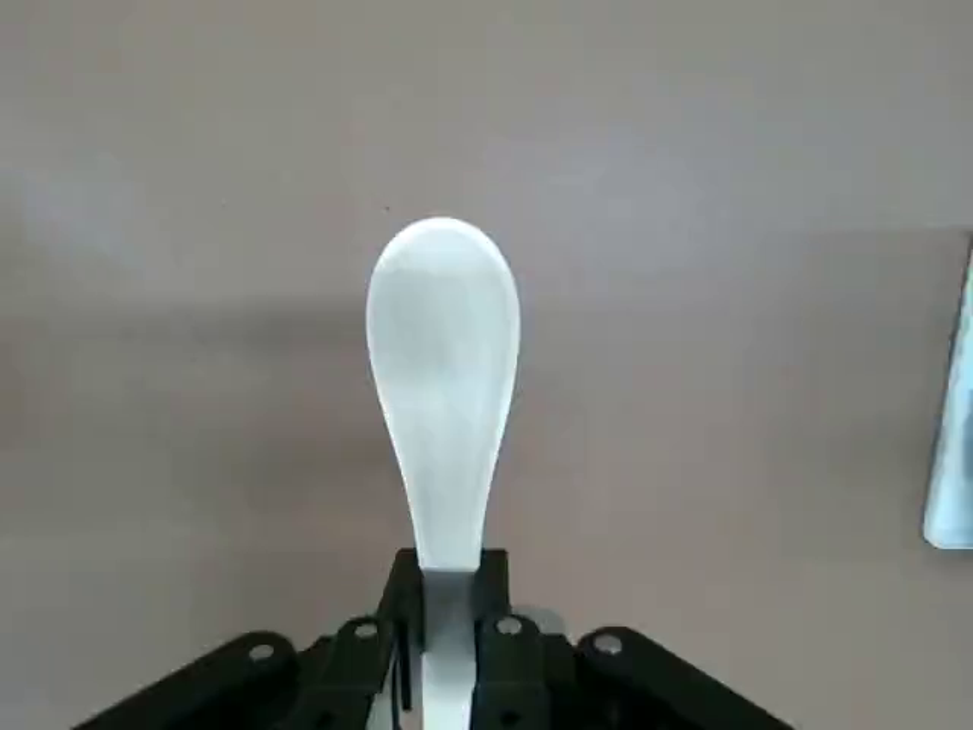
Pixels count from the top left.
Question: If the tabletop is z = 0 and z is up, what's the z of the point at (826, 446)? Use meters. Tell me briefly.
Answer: Its height is 0.000 m.

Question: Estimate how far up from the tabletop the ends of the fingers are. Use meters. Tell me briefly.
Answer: The tips are 0.276 m up.

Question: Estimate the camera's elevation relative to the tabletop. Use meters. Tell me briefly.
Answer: It's 0.419 m up.

